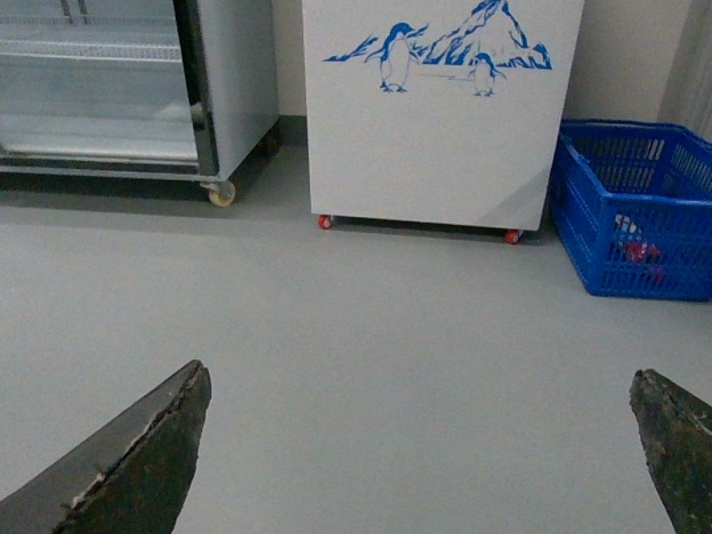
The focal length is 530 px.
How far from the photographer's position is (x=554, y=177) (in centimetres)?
117.5

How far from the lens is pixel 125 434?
7.7 cm

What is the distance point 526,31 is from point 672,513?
1.065m

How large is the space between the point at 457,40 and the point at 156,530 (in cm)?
108.1

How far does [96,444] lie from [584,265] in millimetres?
1078

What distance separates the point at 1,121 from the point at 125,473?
1.375 m

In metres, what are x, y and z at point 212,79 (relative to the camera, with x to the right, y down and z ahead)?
(-0.287, -0.375, 1.068)

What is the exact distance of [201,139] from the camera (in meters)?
1.113

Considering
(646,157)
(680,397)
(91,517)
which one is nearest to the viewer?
(91,517)

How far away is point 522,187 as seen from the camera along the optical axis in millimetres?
1149

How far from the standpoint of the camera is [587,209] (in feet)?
3.354

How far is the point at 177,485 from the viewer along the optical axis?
3.46 inches

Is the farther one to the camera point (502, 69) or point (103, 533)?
point (502, 69)

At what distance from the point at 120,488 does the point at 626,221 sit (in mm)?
1037

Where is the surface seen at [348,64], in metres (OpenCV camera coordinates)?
(-0.016, -0.407, 1.069)

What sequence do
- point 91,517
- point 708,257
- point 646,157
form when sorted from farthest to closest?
1. point 646,157
2. point 708,257
3. point 91,517

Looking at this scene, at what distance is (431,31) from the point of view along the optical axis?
3.348 feet

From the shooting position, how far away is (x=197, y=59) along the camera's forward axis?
1.032 meters

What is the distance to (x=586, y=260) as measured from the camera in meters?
1.027

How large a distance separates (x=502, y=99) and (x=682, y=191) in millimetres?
485

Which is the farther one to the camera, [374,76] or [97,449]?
[374,76]

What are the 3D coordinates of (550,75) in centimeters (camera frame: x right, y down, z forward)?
(38.2, -37.7, 102.8)

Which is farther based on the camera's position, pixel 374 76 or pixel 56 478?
pixel 374 76
